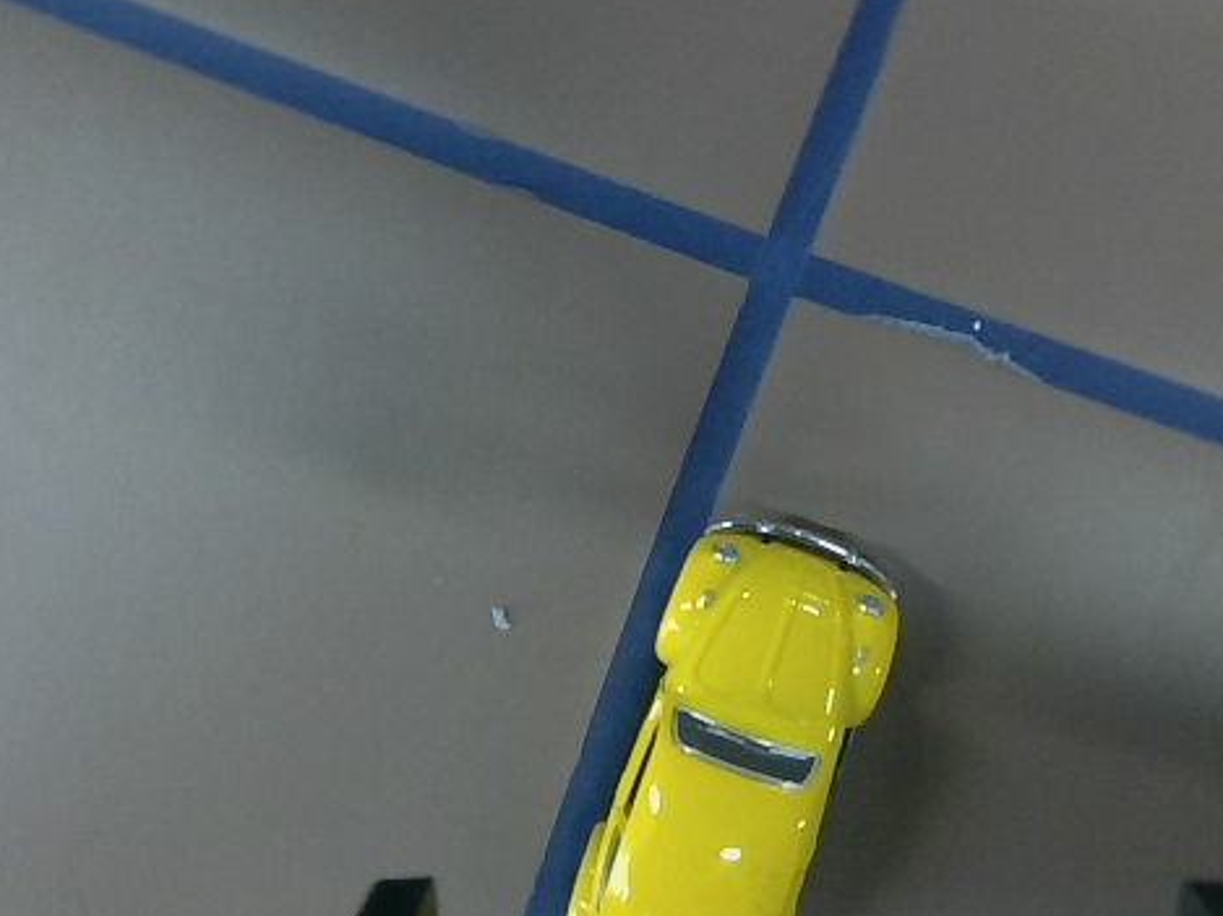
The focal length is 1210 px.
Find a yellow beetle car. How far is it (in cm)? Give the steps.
Position in the image: (778, 632)
Edges: (632, 750), (823, 814)
Size in pixels = √((823 − 632)² + (814 − 750)²) = 201 px
Actual size ≈ 3.9 cm
Distance = focal length × actual size ÷ size in pixels = 1210 × 3.9 ÷ 201 = 23.5 cm
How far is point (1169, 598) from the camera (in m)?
0.253
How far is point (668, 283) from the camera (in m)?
0.254
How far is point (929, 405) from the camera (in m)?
0.253
